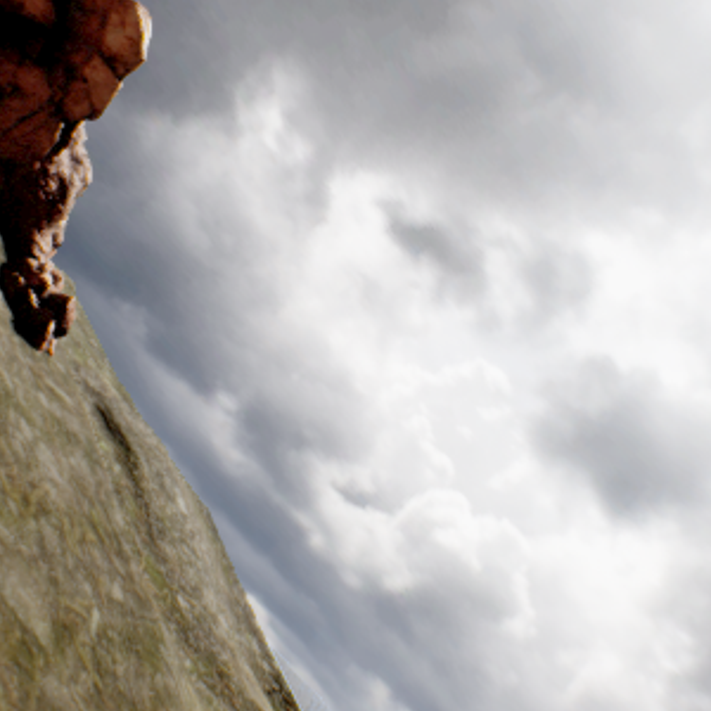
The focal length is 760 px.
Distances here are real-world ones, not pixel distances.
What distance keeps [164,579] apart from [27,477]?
22894 mm

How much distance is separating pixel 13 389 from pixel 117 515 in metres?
5.50

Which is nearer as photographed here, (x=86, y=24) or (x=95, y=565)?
(x=95, y=565)

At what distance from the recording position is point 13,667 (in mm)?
16016

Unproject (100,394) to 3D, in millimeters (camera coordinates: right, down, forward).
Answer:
(-16647, 2050, 51409)

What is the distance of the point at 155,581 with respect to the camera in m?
40.3

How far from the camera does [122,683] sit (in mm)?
19952

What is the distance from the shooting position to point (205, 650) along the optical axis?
39938 millimetres

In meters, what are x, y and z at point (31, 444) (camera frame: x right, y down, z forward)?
(-8.59, 2.14, 21.18)

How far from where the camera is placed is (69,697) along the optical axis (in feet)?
57.5

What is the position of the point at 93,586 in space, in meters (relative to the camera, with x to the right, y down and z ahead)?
(-6.69, 5.68, 20.86)

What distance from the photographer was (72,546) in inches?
817

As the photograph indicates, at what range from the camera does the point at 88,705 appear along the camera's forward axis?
18.1 meters

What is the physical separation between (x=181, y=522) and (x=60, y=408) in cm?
2762

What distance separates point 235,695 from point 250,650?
22.5m

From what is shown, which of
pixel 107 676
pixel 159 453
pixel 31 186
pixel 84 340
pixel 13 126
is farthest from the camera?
pixel 84 340

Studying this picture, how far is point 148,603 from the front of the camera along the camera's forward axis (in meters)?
23.5

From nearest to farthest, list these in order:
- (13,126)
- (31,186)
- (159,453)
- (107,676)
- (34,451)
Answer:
(107,676) < (34,451) < (13,126) < (31,186) < (159,453)

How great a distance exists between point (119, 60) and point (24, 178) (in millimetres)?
5360

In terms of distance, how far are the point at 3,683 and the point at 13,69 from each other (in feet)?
59.0

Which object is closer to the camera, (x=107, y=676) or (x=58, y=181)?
(x=107, y=676)

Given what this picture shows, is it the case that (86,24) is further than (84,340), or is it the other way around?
(84,340)

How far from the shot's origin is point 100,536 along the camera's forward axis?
22679 millimetres
